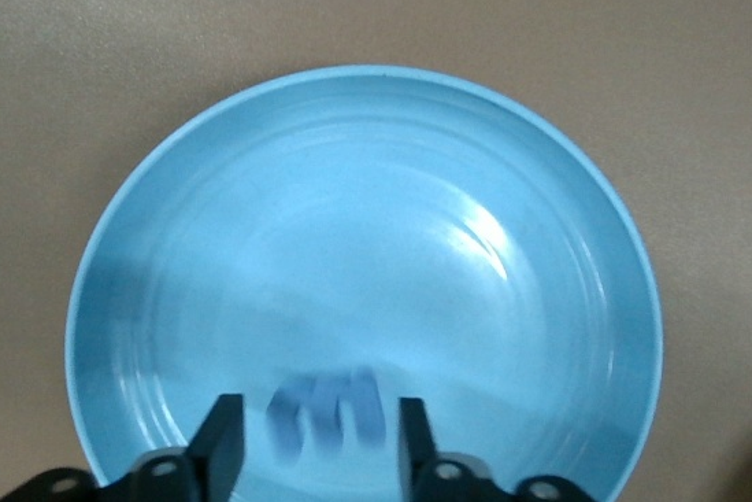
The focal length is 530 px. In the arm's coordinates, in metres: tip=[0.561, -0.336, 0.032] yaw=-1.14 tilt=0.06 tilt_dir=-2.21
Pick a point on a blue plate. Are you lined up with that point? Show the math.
Blue plate: pixel (186, 220)
Spot straight below the gripper: (322, 402)
Gap right in the image ≈ -0.043 m
Gap up in the image ≈ 0.067 m
Image right, in the arm's axes = (cos(yaw), sin(yaw)) = (cos(-1.14), sin(-1.14)) = (0.418, -0.909)
Image up, in the arm's axes = (-sin(yaw), cos(yaw)) = (0.909, 0.418)
Move = gap right · image right + gap up · image up = -0.043 · (0.418, -0.909) + 0.067 · (0.909, 0.418) = (0.043, 0.067) m
New position = tip + move = (0.561, -0.336) + (0.043, 0.067) = (0.604, -0.269) m
Distance to move = √(0.043² + 0.067²) = 0.080 m
Lined up (within 0.02 m)? 0.080 ≥ 0.02, so no
